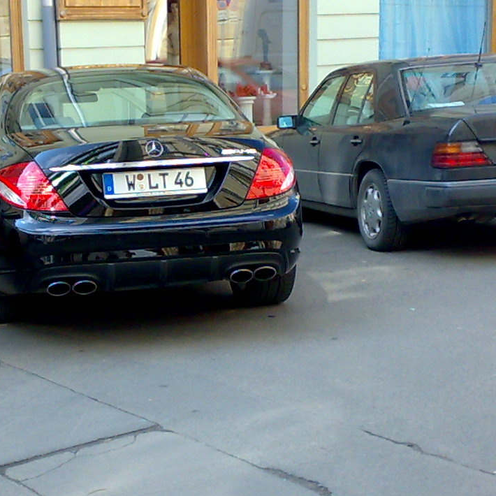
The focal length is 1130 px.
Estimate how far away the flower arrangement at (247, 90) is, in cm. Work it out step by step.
Edge pixels: (234, 90), (258, 90)
Actual span: about 34.0 cm
Span in pixels = 258 - 234 = 24 px
Distance from the camera = focal length * actual span / span in pixels = 1130 * 34.0 / 24 = 1600.8 cm
